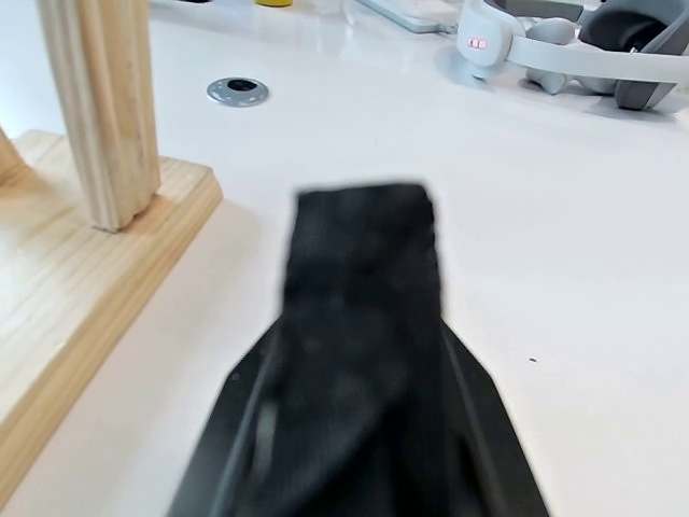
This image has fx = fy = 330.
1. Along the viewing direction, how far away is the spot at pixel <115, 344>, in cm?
15.5 cm
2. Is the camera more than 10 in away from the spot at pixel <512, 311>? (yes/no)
no
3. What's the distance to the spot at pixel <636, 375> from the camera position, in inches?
6.9 in
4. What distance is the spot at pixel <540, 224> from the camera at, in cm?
24.5 cm
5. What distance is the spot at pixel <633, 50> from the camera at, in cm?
42.3 cm
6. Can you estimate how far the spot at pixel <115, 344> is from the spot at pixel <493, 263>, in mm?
218 mm
